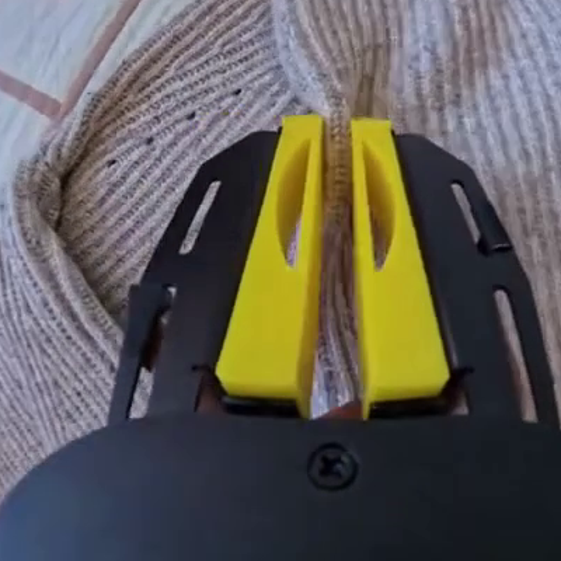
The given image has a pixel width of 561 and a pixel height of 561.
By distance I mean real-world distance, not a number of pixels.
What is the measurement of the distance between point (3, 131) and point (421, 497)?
0.929 feet

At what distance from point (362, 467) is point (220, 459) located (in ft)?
0.065

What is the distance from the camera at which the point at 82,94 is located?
197mm

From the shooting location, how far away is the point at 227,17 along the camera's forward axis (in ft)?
0.540

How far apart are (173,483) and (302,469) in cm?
1.8

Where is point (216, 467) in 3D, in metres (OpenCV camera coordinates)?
(-0.010, 0.027, 0.055)

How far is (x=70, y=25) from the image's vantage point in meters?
0.204

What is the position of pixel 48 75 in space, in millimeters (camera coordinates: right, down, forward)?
(-155, -119, 206)

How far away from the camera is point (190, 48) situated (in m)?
0.169

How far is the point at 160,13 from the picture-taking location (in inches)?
7.57

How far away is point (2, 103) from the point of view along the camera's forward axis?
212 millimetres

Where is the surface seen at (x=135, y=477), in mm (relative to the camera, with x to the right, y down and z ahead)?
(-22, 30, 55)

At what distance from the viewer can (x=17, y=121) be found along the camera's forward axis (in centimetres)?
20.9

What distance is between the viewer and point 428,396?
2.58 inches

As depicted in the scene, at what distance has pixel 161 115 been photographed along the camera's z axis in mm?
176
